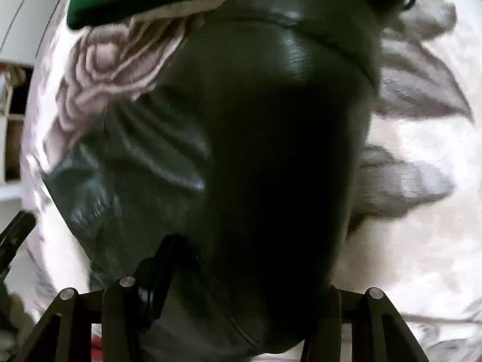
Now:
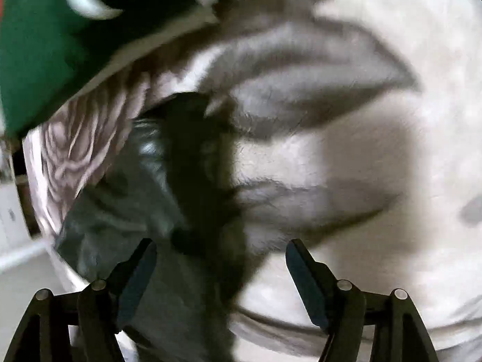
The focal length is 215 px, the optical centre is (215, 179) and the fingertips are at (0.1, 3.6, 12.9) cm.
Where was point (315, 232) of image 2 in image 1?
[404, 203]
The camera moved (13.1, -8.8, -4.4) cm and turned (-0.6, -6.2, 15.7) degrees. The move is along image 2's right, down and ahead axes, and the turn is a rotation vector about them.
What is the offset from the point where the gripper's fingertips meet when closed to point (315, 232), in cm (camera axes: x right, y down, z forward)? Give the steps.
Same point in image 1: (404, 203)
Lens distortion: too large to triangulate
Depth by eye ≈ 18.7 cm
Right of the camera ≈ 9.7 cm
Down from the camera ≈ 5.2 cm
Offset = (right, down, depth) - fingertips = (9.7, 5.2, 18.7) - (0.1, 3.6, 12.9) = (9.6, 1.6, 5.8) cm
Between the fingers? no
